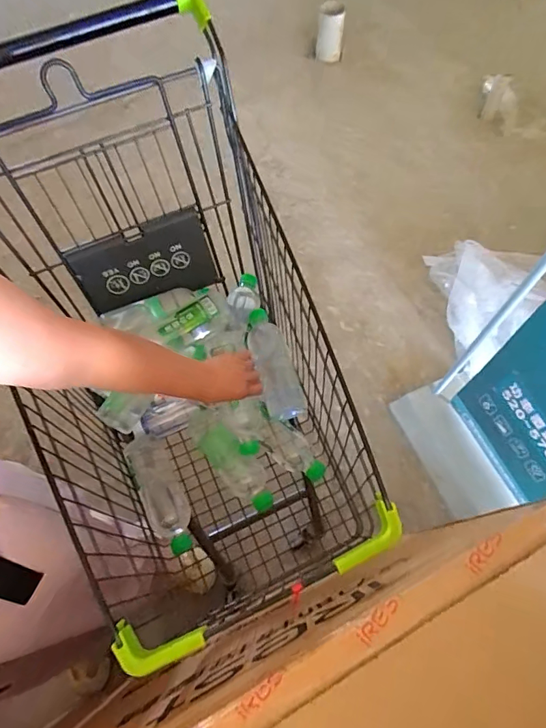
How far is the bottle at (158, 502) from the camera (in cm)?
71.4
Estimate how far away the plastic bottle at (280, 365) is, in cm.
74.3
